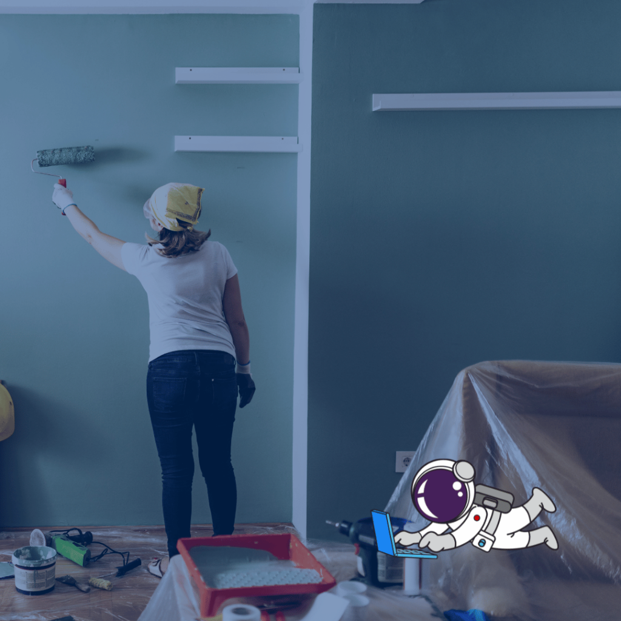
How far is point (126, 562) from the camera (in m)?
1.820
